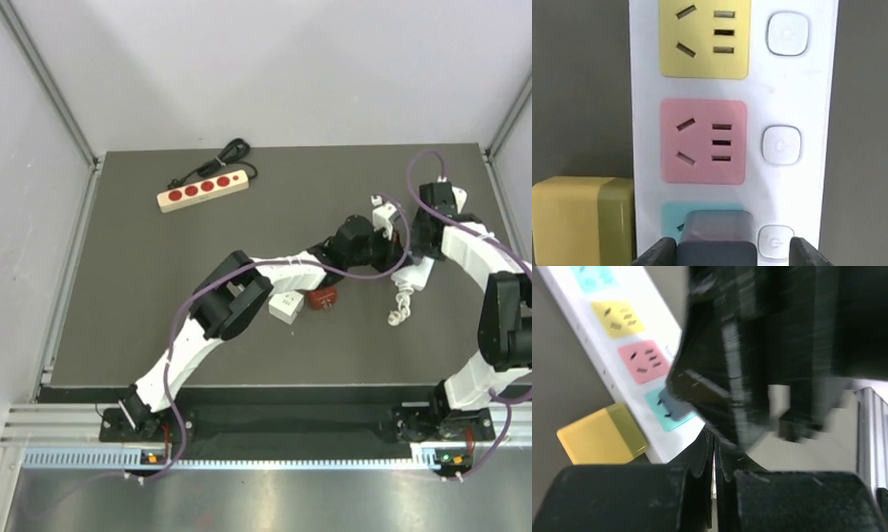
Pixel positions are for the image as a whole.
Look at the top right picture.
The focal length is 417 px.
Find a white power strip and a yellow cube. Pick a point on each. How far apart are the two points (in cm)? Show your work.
White power strip: pixel (735, 59), depth ≈ 15.6 cm
Yellow cube: pixel (582, 225), depth ≈ 17.4 cm
Offset in the image plane ≈ 9.1 cm
Depth offset = 17.4 - 15.6 = 1.8 cm
Straight-line distance = √(offset in the image plane² + depth offset²) = √(9.1² + 1.8²) = 9.3 cm
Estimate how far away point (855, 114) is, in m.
0.197
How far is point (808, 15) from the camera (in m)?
0.153
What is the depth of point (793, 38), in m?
0.155
